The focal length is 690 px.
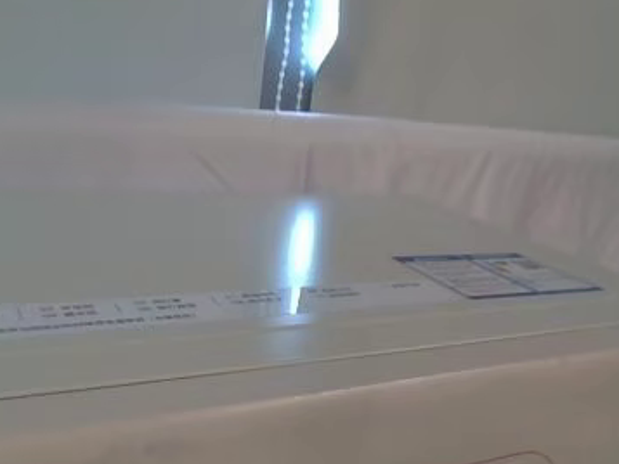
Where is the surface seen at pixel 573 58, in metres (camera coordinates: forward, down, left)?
(1.015, -0.250, -0.379)

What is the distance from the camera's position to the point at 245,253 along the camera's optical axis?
352 millimetres

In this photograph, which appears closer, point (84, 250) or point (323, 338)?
point (323, 338)

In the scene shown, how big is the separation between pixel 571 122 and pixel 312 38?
1.469 feet

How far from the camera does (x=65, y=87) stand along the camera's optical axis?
0.711 metres

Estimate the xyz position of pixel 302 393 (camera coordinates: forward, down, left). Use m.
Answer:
(0.211, 0.051, 0.002)

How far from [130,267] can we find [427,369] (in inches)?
5.61

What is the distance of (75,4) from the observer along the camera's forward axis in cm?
70.2

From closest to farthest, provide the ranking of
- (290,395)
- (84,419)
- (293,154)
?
(84,419), (290,395), (293,154)

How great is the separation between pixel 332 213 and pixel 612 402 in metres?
0.241

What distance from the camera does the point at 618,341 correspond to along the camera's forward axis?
28.8 centimetres

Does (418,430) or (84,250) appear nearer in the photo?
(418,430)

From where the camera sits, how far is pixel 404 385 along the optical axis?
22.8 centimetres

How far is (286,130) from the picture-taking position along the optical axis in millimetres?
585

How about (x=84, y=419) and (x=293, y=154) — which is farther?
(x=293, y=154)

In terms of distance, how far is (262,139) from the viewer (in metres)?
0.572

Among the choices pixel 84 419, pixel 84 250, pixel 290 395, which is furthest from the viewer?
pixel 84 250

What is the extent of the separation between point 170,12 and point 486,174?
0.372 meters

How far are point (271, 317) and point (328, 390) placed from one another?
0.059 m

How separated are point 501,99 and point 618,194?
242mm

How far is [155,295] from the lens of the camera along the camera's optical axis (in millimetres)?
276

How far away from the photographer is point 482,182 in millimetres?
695

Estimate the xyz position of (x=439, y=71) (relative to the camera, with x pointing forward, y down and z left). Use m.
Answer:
(0.914, -0.207, -0.169)
